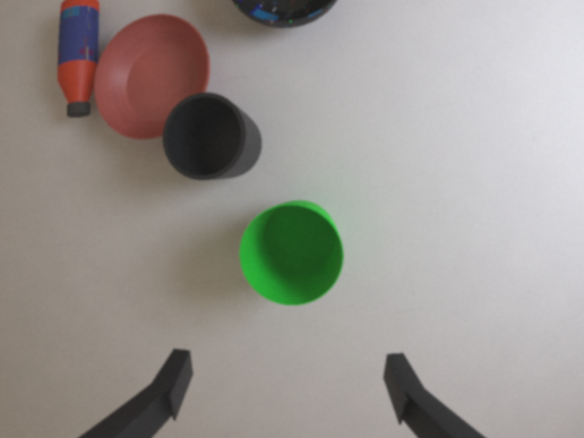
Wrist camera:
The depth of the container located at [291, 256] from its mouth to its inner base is 4in.
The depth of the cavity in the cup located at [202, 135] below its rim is 3in.
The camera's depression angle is 82°.
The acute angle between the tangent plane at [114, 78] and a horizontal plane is 50°.
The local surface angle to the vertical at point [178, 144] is 0°.
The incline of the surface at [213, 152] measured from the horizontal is 0°.
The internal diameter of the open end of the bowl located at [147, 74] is 5in.
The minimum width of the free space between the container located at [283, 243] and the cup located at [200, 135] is 2in.
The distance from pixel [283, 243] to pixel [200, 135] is 6in.
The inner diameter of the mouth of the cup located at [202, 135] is 3in.
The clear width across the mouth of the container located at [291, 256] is 3in.
